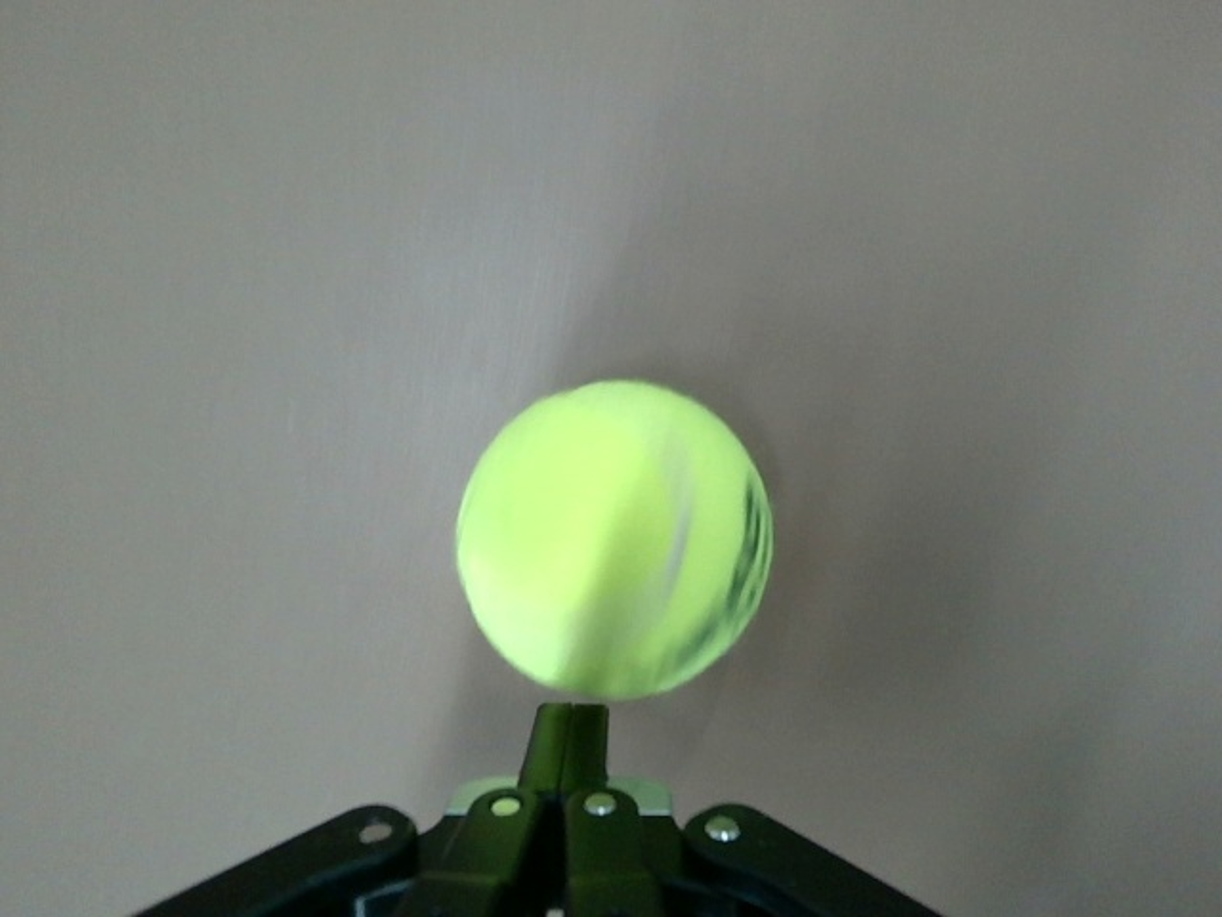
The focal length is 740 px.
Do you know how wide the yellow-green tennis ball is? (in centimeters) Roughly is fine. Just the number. 7
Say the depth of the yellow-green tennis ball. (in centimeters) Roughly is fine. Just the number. 15
